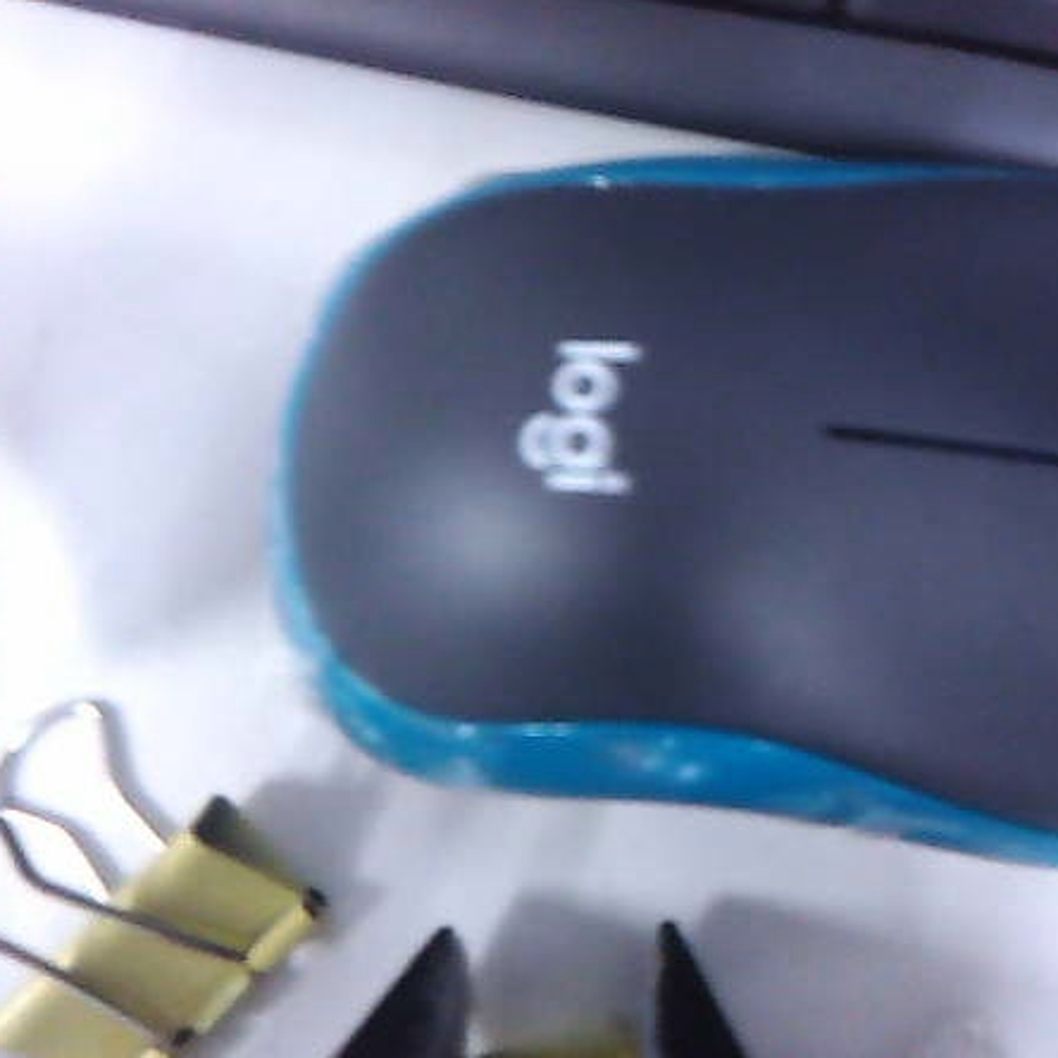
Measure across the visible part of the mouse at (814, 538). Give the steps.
Physical span ≈ 5.2 cm
Endpoints: (777, 813), (867, 162)
Span in the image = √((867 − 777)² + (813 − 162)²) = 657 px
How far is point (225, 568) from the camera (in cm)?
11.5
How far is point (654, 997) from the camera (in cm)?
10.5
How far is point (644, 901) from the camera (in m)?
0.106
